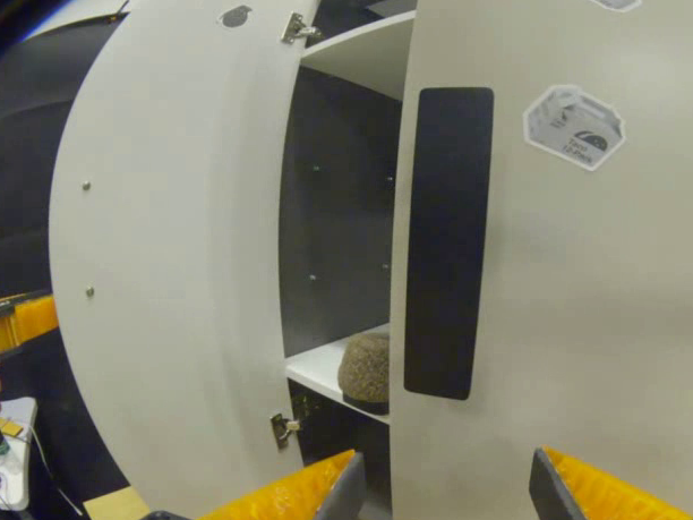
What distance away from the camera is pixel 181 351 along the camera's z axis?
35.5cm

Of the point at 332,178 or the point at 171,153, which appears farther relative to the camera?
the point at 332,178

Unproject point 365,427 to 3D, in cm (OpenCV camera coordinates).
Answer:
(1.8, 30.1, 53.1)

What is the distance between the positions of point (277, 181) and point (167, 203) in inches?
5.69

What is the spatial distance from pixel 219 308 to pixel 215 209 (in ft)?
0.400

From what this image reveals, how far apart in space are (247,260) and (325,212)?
0.456 feet

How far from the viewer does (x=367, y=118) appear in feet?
1.754

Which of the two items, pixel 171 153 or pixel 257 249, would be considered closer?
pixel 171 153

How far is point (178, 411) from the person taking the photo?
13.48 inches

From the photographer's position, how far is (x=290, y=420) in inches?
17.58

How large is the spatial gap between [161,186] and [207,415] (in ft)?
0.923

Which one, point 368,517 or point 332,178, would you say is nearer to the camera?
point 368,517

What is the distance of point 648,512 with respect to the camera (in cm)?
5.1

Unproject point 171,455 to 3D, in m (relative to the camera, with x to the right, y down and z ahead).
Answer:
(-0.218, 0.229, 0.325)

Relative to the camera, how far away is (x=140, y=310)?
326mm

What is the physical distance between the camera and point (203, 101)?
0.349 metres

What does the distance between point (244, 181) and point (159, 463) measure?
36.9 cm

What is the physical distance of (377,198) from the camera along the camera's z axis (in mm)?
572

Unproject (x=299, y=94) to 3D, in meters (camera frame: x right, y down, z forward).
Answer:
(-0.076, -0.249, 0.441)

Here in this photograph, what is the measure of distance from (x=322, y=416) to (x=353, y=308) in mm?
189

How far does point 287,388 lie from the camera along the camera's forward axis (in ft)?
1.466
